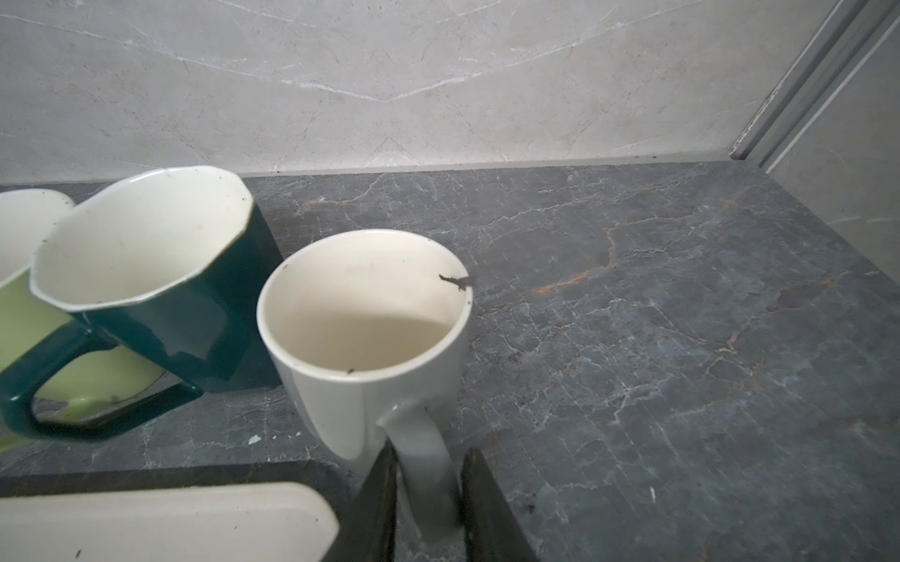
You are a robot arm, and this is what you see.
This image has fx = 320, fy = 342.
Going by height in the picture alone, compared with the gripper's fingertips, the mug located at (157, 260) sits higher.
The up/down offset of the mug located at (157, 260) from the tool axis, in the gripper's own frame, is 26 millimeters up.
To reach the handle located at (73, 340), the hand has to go left.
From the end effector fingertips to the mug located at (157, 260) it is 165 millimeters.
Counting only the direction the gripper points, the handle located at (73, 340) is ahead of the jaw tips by 34 millimeters.
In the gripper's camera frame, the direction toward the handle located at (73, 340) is up.
